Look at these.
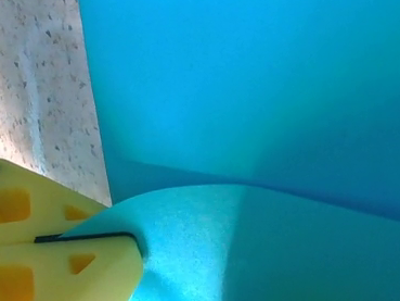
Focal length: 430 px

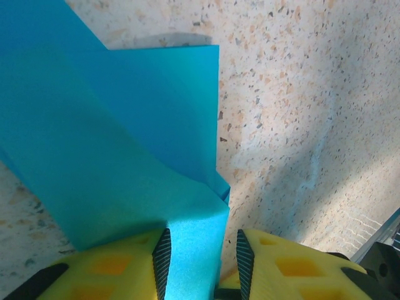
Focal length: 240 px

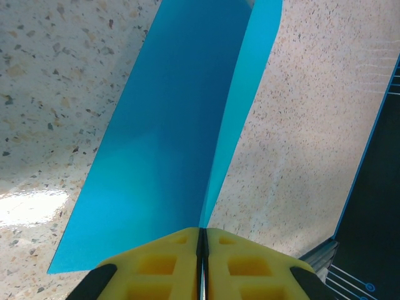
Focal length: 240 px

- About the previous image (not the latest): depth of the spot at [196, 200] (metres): 0.091
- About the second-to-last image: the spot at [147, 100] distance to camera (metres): 0.066
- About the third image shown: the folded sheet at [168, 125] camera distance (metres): 0.151
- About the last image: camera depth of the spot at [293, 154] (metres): 0.278
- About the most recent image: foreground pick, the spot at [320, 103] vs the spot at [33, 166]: spot at [33, 166]
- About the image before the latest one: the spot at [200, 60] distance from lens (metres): 0.073
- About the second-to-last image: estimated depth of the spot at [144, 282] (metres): 0.059
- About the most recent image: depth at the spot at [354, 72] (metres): 0.334
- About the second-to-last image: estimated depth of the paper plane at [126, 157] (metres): 0.068
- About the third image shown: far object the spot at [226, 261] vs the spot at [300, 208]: spot at [300, 208]
